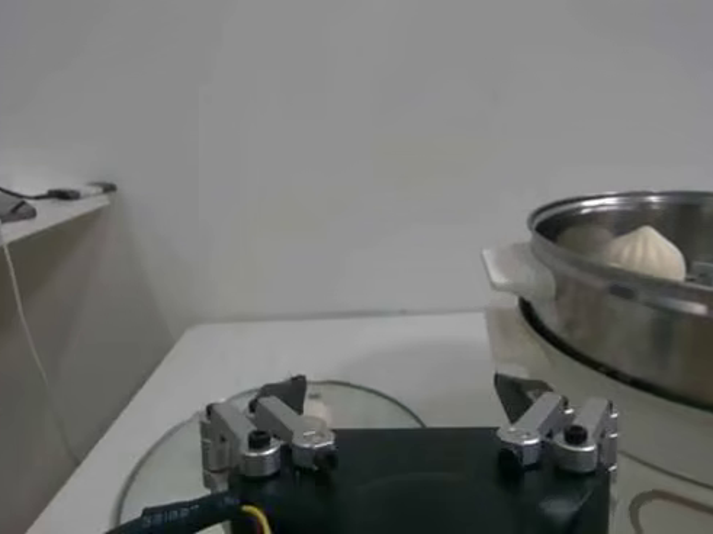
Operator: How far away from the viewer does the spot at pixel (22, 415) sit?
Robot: Estimated at 84.2 cm.
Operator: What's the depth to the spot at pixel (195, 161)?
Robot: Looks like 68.7 cm.
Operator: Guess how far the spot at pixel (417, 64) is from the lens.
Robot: Its depth is about 63.1 cm.
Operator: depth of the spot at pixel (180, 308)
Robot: It's 76.2 cm away.
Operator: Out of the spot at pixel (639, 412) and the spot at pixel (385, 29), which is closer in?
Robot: The spot at pixel (639, 412) is closer.
